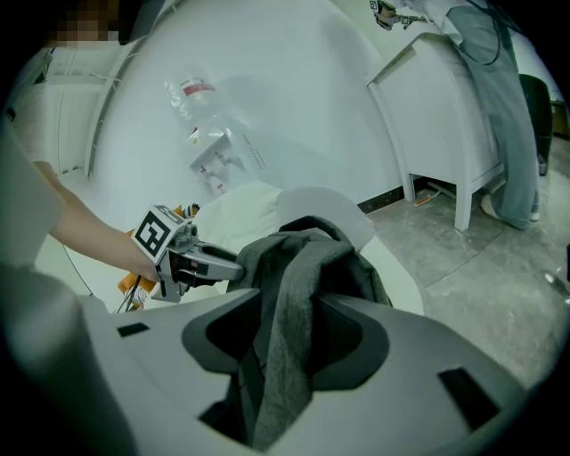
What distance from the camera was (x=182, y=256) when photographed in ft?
0.599

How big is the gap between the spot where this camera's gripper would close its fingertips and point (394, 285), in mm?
185

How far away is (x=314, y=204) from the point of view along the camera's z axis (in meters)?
0.292

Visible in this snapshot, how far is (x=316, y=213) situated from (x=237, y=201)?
0.909 ft

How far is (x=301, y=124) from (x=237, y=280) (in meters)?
0.826

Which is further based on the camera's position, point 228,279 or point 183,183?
point 183,183

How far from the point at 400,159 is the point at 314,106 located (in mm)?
600

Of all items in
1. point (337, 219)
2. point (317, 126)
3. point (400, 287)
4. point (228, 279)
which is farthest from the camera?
point (317, 126)

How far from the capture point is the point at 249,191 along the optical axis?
0.424 metres

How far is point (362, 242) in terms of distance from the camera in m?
0.219

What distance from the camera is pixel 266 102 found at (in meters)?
0.625

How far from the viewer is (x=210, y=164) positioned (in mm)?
521

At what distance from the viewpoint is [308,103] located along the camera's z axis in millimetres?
603

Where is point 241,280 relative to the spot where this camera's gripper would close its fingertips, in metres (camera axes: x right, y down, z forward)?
(-0.069, 0.051, 0.115)

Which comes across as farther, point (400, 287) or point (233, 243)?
point (233, 243)

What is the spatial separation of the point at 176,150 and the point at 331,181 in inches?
46.83

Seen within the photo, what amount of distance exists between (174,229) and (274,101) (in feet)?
2.791

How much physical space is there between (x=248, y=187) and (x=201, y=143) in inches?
12.80

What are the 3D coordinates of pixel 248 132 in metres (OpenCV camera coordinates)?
(-0.217, -0.558, 0.714)

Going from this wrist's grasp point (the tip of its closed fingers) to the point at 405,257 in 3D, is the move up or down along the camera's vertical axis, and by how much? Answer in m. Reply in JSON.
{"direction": "down", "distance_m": 0.096}

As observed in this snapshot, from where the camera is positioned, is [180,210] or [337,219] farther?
[180,210]

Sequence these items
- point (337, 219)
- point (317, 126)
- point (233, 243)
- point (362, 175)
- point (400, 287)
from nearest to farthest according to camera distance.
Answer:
point (400, 287) < point (337, 219) < point (233, 243) < point (317, 126) < point (362, 175)

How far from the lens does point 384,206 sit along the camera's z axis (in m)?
0.807

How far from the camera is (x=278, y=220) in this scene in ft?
1.204

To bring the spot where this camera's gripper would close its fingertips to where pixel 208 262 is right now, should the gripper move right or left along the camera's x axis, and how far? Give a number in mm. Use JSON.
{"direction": "left", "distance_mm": 117}

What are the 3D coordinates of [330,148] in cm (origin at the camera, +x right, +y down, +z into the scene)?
(27.4, -44.1, 70.3)

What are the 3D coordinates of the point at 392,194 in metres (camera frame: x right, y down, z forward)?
(0.743, -0.196, 0.762)
